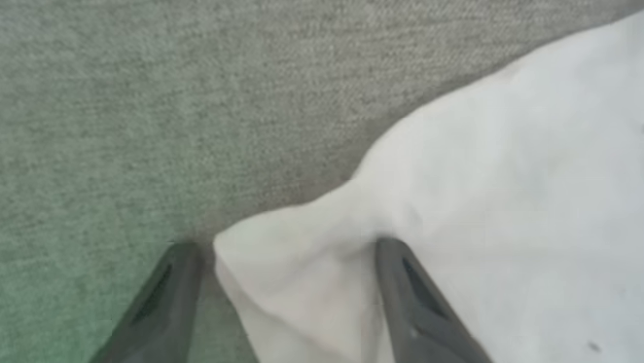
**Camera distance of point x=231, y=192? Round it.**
Approx. 9 cm.

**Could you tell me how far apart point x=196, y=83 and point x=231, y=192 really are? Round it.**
Approx. 2 cm.

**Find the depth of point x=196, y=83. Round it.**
Approx. 9 cm.

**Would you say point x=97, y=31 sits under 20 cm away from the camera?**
Yes.

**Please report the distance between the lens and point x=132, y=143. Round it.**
Approx. 8 cm.

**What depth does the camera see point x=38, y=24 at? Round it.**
Approx. 8 cm.

